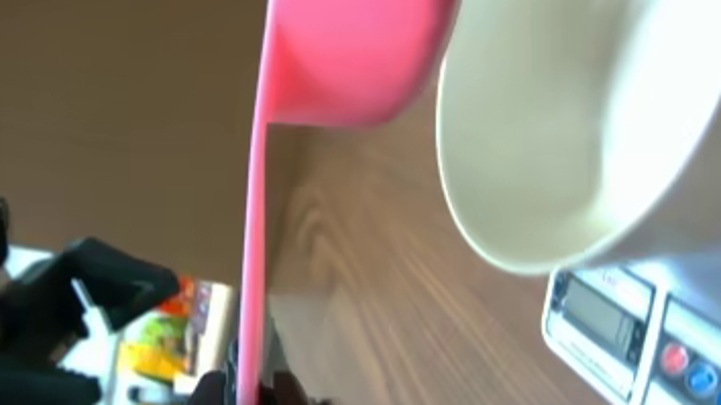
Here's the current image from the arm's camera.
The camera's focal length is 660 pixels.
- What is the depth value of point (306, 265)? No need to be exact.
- 915 mm
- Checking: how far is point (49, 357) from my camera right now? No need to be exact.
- 391 mm
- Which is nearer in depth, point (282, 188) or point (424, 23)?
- point (424, 23)
